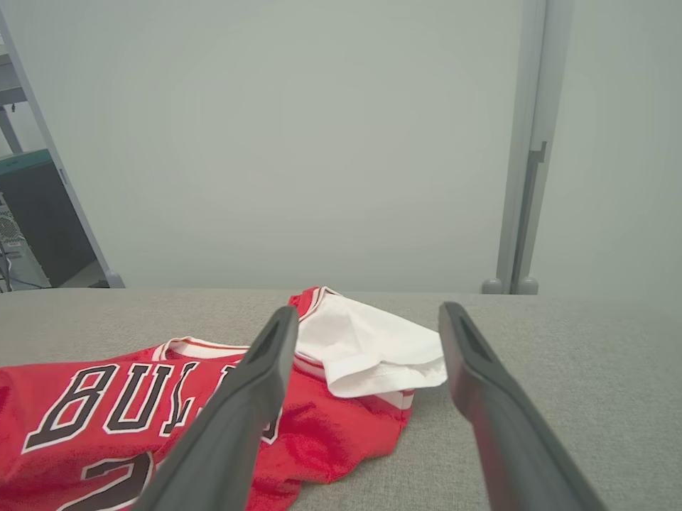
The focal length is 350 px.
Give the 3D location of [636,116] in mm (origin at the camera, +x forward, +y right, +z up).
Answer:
(509, 466, 219)

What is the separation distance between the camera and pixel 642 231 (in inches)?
22.85

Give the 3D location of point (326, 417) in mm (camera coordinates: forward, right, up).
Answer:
(229, -9, -106)

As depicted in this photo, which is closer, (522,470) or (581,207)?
(522,470)

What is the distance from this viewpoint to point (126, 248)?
864mm

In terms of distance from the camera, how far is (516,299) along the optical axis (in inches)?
15.97

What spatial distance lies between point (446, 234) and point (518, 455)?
63.7cm

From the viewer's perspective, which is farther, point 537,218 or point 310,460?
point 537,218

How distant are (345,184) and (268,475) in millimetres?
534

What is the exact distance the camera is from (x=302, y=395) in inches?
9.44

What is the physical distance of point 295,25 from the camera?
565 millimetres

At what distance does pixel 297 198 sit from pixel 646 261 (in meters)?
0.67

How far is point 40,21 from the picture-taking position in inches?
25.77

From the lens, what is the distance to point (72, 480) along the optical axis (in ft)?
0.68

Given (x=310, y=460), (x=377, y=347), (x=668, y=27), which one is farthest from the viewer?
(x=668, y=27)

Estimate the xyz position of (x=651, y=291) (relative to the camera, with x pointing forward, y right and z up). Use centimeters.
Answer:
(62.4, 59.6, -6.9)

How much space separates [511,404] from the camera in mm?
69

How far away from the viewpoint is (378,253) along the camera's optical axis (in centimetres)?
71.8

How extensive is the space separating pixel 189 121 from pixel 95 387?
1.877 ft

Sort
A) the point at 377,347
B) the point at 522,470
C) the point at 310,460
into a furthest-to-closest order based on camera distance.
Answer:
1. the point at 377,347
2. the point at 310,460
3. the point at 522,470

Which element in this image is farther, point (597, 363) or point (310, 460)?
point (597, 363)

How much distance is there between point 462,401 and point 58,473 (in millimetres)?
240

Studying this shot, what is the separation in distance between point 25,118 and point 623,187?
1.71 meters
